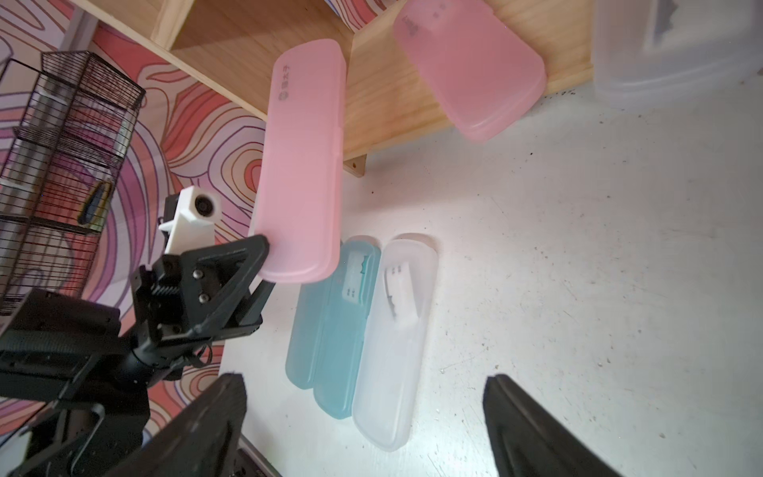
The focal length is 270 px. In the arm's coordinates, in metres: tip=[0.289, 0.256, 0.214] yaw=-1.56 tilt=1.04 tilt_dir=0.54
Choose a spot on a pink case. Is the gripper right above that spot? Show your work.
Pink case: at (298, 204)
Where the gripper would land: (519, 367)
Offset right in the image ≈ -0.112 m
Offset up in the image ≈ 0.122 m
Image right, in the arm's axes = (cos(yaw), sin(yaw)) = (cos(-1.56), sin(-1.56)) = (0.011, -1.000)
Image up, in the arm's axes = (-sin(yaw), cos(yaw)) = (1.000, 0.011)
Move = offset right × image right + offset up × image up = -0.112 × (0.011, -1.000) + 0.122 × (1.000, 0.011) = (0.121, 0.113) m
Goal = tip + move = (0.289, 0.256) + (0.121, 0.113) = (0.410, 0.369) m
Distance to move = √(0.121² + 0.113²) = 0.166 m
Lined up (within 0.02 m)? 0.166 ≥ 0.02, so no
